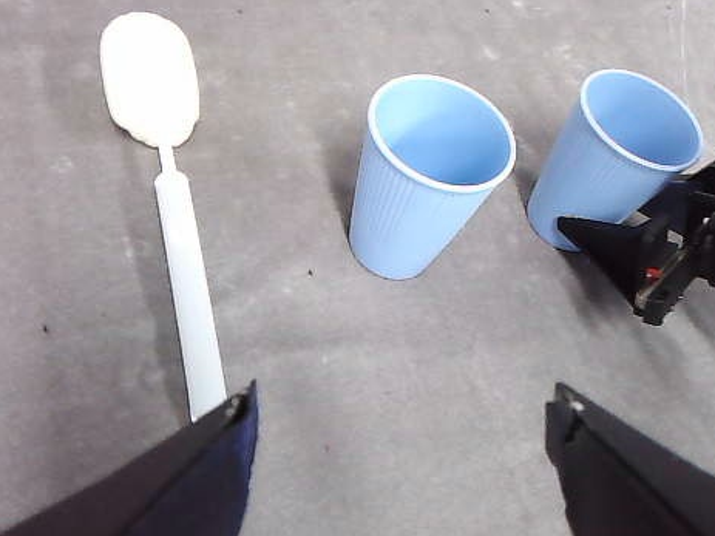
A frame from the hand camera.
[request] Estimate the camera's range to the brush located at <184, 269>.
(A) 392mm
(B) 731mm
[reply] (A)
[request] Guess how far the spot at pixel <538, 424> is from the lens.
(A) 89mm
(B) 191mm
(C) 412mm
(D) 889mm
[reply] (C)
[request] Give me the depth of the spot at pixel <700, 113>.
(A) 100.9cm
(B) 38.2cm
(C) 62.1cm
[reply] (C)
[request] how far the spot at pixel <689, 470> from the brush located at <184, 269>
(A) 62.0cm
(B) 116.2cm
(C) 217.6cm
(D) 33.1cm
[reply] (D)
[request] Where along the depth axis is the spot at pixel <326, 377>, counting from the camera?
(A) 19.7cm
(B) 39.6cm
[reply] (B)
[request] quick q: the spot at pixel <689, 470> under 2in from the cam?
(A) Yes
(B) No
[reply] (B)
